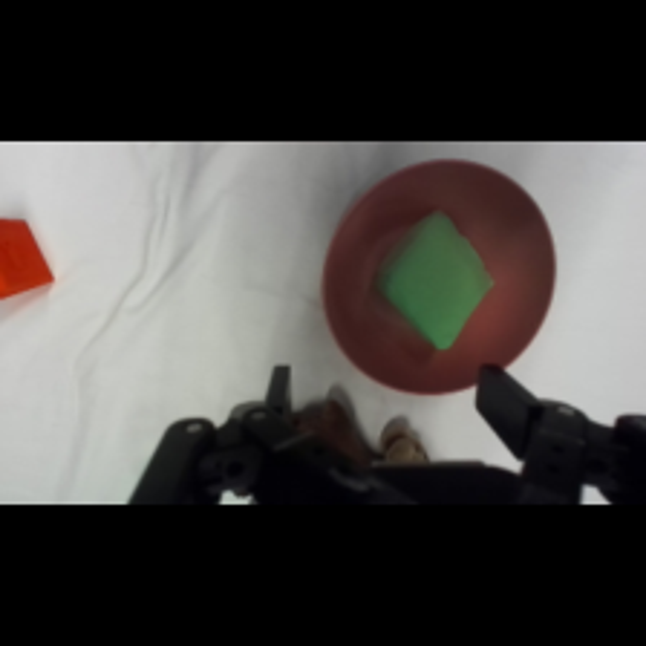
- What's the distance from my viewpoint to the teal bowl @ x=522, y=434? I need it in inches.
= Not in frame.
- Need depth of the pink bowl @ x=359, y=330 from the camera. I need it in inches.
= 11.8
